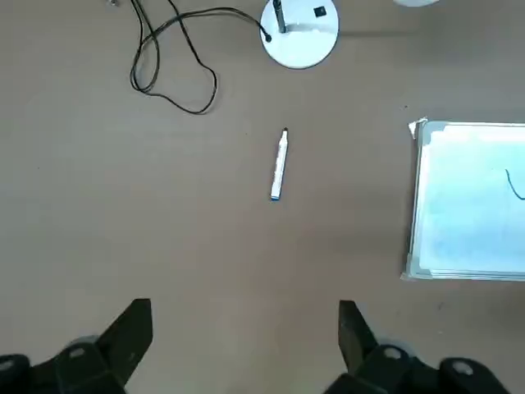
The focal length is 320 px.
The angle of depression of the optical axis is 83°.
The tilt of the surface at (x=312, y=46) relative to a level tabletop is 5°.
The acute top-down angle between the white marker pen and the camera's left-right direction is 81°.
